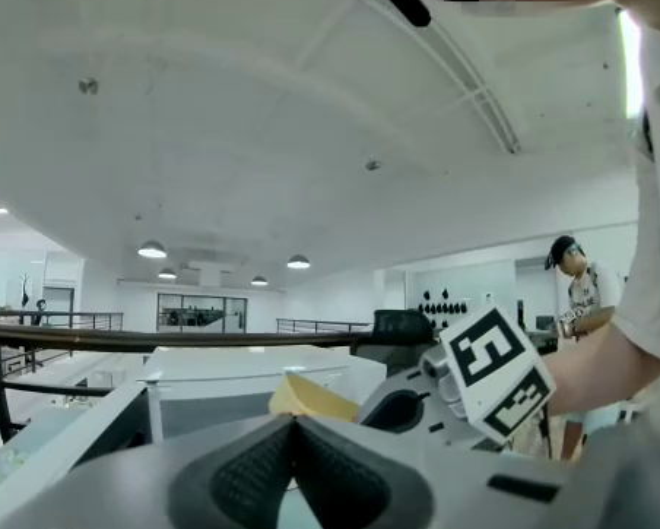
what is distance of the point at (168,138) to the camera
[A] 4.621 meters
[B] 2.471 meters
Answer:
B
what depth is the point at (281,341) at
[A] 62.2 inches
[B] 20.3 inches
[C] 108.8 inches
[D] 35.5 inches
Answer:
D
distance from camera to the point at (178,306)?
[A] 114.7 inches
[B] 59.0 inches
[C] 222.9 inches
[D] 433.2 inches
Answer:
C
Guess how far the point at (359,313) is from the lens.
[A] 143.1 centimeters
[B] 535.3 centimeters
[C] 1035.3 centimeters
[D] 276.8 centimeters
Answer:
B
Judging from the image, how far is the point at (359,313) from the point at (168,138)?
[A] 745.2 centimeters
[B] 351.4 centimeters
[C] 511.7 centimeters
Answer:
C
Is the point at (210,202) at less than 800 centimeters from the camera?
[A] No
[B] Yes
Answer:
B
